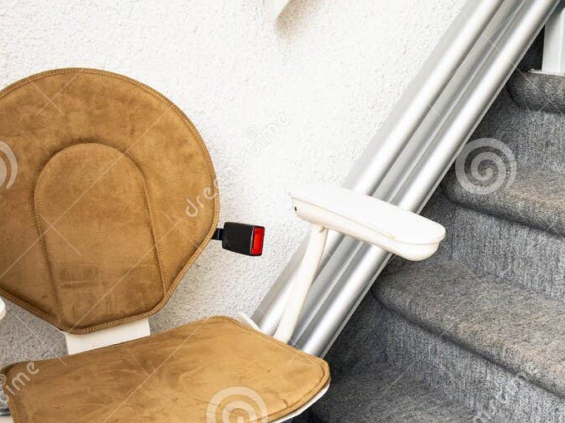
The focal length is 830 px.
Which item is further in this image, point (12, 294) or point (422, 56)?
point (422, 56)

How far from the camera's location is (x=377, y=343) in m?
1.99

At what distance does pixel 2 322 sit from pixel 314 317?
0.63m

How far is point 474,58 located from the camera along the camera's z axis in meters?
1.87

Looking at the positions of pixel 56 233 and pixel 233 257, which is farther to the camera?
pixel 233 257

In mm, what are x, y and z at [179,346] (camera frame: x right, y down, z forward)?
(-173, 229, 1401)

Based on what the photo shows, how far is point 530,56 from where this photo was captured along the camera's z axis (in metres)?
2.13

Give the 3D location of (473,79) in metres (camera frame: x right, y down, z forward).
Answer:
(0.44, -0.30, 1.88)

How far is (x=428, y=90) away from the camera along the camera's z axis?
1.79 meters

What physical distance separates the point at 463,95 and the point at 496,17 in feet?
0.59

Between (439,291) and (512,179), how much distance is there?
0.32 meters

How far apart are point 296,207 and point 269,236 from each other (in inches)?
14.8

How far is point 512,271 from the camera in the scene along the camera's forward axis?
6.01ft

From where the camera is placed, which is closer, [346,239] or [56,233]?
[56,233]

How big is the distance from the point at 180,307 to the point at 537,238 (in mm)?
778

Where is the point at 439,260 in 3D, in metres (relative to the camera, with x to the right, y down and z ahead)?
(0.39, 0.12, 2.01)

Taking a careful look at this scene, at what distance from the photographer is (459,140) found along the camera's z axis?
186 centimetres

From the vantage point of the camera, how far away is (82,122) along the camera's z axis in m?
1.42

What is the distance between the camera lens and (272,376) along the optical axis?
1.26 m

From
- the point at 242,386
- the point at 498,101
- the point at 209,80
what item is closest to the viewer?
the point at 242,386

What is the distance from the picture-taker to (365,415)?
176 cm

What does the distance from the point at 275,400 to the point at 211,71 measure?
73 centimetres

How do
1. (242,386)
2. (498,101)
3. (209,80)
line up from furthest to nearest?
(498,101), (209,80), (242,386)
